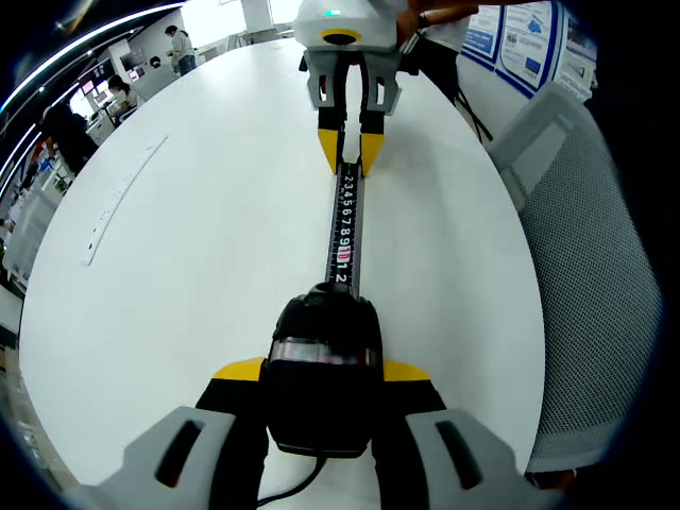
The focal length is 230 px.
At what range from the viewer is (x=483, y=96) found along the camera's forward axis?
1427mm

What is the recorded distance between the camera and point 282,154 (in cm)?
23.9

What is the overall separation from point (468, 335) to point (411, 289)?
60 mm

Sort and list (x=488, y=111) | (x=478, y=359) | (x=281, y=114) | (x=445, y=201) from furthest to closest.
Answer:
(x=488, y=111) > (x=281, y=114) > (x=445, y=201) > (x=478, y=359)

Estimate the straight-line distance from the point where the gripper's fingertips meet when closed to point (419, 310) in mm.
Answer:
75

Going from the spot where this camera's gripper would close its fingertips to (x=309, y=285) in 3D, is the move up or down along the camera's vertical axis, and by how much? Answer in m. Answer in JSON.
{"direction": "up", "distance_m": 0.039}

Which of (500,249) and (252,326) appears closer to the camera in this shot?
(252,326)

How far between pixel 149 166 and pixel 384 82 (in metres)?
0.381

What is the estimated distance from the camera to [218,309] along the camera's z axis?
157 mm

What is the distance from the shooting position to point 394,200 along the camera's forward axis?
0.201 m

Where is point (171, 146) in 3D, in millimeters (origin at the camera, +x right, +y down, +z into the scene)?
(-285, -203, 288)

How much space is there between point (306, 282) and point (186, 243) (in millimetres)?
129

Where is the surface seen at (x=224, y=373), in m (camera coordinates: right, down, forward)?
(-0.049, 0.052, 0.085)

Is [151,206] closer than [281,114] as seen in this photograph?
Yes

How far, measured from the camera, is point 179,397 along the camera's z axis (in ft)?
0.399

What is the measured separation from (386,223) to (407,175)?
72 millimetres

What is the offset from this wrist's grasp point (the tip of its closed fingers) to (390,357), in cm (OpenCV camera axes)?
(3.7, 0.9, 2.4)

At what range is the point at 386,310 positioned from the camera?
0.155 metres

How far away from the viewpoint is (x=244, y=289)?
165 mm

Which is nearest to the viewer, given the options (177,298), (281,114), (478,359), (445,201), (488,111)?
(478,359)

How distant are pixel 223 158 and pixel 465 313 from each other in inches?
12.39

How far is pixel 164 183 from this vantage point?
0.776ft

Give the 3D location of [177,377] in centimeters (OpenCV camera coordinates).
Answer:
(-12.2, 9.5, 13.0)

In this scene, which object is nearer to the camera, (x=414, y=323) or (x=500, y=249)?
(x=414, y=323)

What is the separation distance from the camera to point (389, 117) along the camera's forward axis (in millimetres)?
281

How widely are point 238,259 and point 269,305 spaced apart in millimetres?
50

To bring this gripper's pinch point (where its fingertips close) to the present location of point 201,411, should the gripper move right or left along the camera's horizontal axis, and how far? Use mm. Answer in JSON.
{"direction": "left", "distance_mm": 50}
